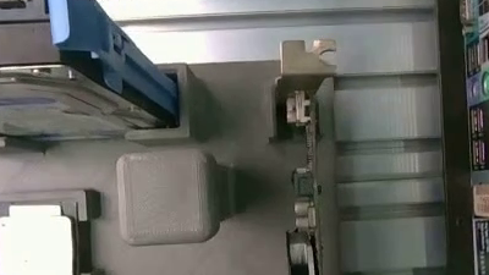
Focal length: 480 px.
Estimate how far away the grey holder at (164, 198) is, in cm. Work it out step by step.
True size ≈ 2.9 cm
Opposite edges: (174, 149), (178, 243)
Size in pixels = √((178 - 174)² + (243 - 149)²) = 94 px
Distance = focal length × true size / size in pixels = 480 × 2.9 / 94 = 14.8 cm
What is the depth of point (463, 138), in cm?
27.9
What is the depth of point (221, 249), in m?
0.287
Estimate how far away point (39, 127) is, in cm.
23.1
